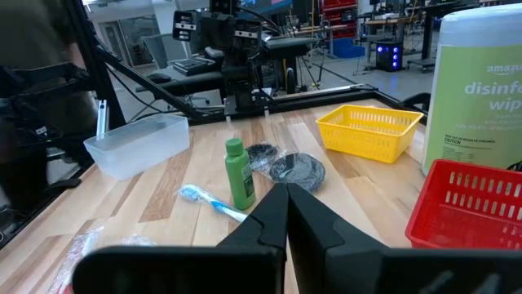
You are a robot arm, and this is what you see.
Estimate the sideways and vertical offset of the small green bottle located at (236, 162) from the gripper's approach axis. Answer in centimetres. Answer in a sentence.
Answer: To line the gripper up with the small green bottle located at (236, 162) in its own frame, it should move 4.3 centimeters left and 8.2 centimeters down.
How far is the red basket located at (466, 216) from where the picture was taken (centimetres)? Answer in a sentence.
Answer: Along the camera's viewing axis, the red basket located at (466, 216) is 30.3 centimeters out.
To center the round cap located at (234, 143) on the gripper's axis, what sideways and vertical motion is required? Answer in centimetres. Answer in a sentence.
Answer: The in-plane displacement from the gripper axis to the round cap located at (234, 143) amounts to 4.6 centimeters left and 5.9 centimeters down.
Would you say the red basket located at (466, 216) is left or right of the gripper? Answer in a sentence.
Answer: In the photo, the red basket located at (466, 216) is found to the right of the gripper.
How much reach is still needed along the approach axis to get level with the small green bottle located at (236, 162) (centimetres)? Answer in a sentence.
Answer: Ignoring sideways offset, the small green bottle located at (236, 162) is ahead of the fingertips along the gripper's pointing direction by 22.0 centimeters.
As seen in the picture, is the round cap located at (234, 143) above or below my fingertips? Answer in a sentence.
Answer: The round cap located at (234, 143) appears above the fingertips in the picture.
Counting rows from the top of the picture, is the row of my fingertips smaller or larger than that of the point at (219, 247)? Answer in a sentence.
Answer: The row number is smaller for the fingertips.
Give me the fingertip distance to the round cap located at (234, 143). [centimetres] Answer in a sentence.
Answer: The distance separating the round cap located at (234, 143) from the fingertips is 24.0 centimeters.
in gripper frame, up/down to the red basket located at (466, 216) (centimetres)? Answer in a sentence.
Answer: In the eye-in-hand camera, the up/down gap between the gripper's aim and the red basket located at (466, 216) is 12.4 centimeters down.
